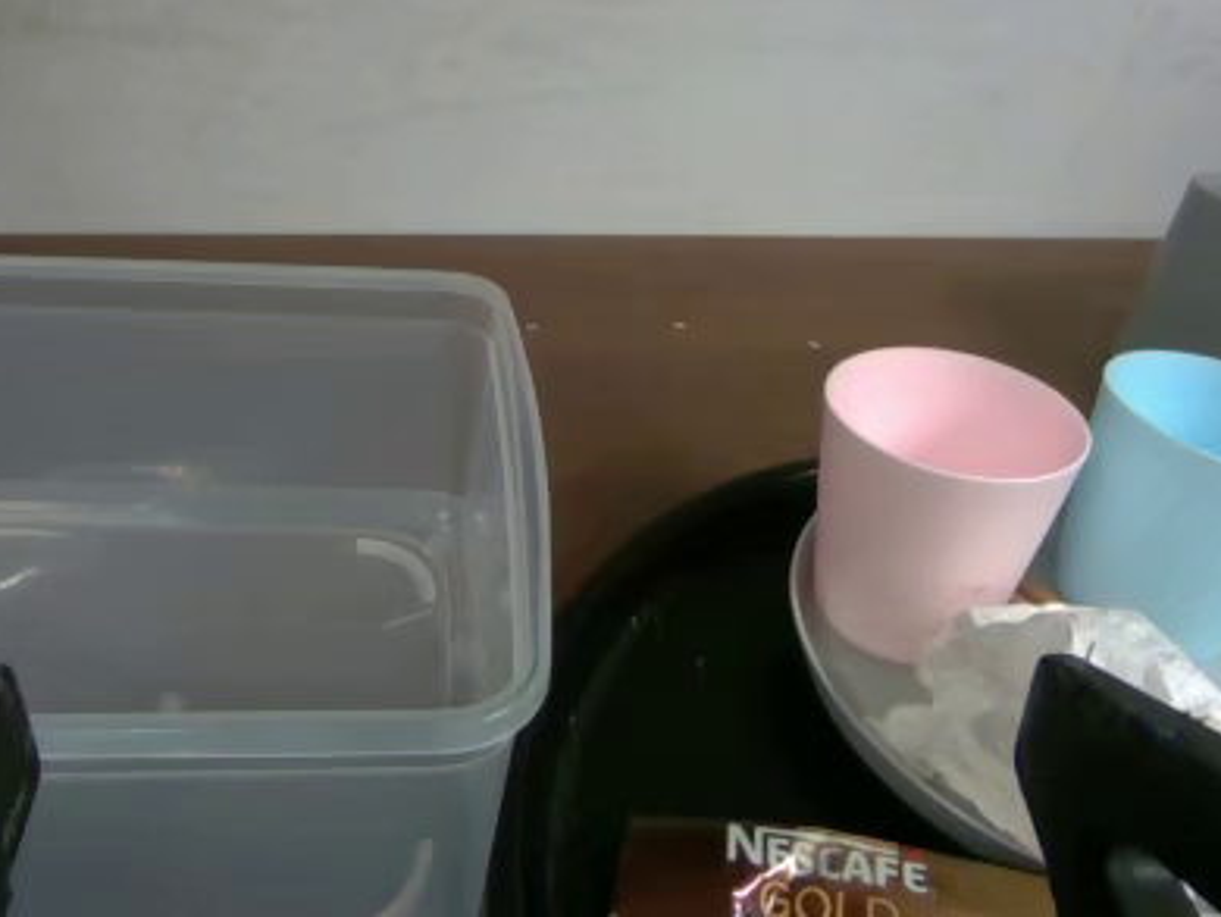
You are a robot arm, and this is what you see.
To pan the camera from the brown wrapper toward the pink cup, which way should it turn, left or right?
[a] right
[b] left
a
Sorting the image centre and the pink cup by x ascending, which comes first, the centre or the object?
[a] the object
[b] the centre
b
